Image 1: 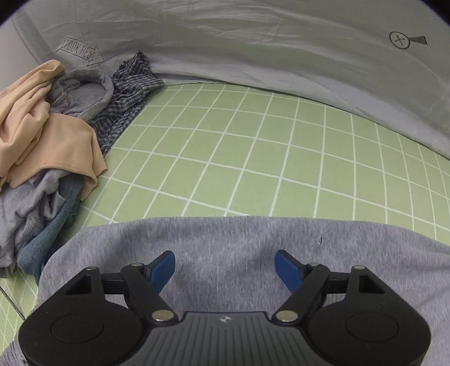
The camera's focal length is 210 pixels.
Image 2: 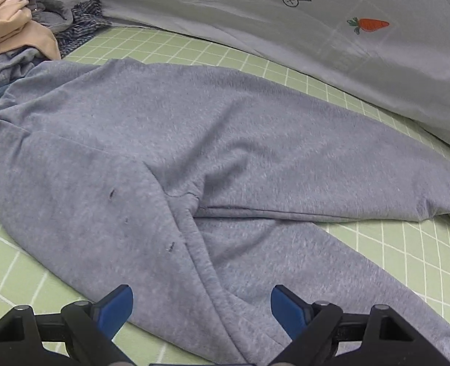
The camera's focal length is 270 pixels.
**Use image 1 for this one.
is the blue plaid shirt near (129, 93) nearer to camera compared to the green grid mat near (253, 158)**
No

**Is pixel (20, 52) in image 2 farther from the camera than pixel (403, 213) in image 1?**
Yes

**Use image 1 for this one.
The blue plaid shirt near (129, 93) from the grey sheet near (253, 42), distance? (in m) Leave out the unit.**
0.218

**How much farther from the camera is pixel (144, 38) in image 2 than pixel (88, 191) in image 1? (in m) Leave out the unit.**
0.252

